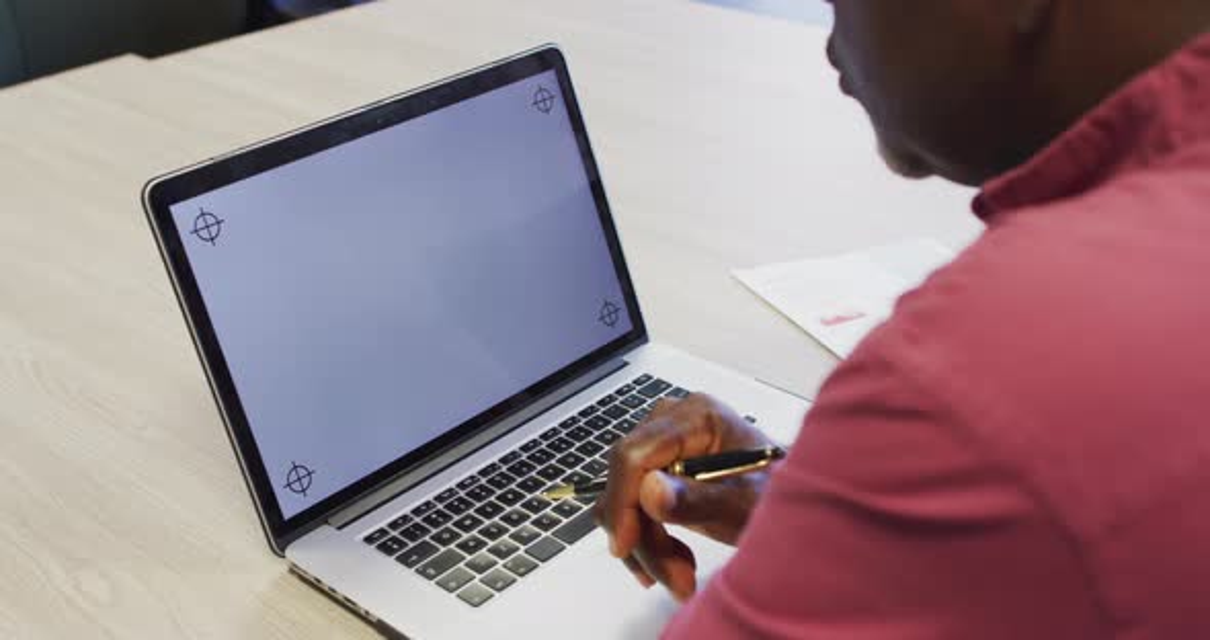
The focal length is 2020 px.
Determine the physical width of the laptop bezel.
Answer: I'd say 0.30 metres.
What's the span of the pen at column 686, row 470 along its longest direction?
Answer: I make the pen at column 686, row 470 about 0.14 metres.
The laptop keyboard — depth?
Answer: Approximately 1.29 metres.
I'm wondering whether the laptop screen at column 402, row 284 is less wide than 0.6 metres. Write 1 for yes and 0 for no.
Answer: 1
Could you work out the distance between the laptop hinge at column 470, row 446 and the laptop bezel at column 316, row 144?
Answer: It's about 0.22 metres.
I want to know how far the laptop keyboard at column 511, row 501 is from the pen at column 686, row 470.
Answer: ~0.14 metres
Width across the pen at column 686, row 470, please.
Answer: Somewhere near 0.01 metres.
